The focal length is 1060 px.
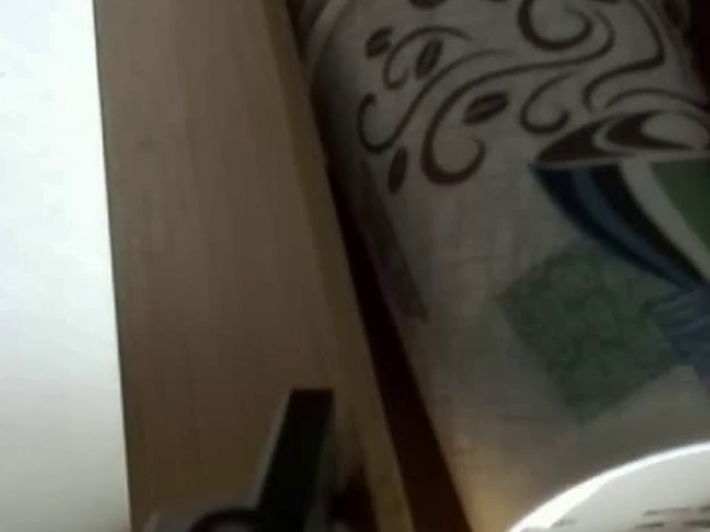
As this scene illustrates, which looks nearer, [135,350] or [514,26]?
[514,26]

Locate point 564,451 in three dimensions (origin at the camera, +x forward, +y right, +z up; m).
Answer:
(0.168, 0.034, -0.030)

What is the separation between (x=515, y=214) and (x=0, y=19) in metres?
0.469

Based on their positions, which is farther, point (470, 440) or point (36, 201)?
point (36, 201)

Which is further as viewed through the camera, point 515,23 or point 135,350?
point 135,350

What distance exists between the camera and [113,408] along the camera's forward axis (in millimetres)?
905

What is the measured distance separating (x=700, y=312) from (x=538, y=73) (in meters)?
0.054

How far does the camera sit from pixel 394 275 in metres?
0.199

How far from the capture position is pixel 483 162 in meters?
0.190

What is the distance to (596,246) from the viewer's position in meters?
0.178

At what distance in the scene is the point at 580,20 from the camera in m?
0.201

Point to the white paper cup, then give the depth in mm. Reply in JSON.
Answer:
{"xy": [576, 272], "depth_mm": 177}

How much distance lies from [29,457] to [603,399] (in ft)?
2.774

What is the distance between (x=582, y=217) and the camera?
18.0cm

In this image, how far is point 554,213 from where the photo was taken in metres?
0.181

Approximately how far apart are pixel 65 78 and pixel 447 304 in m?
0.483

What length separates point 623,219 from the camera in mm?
179

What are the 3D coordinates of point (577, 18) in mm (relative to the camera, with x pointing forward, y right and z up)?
(201, 42, 47)
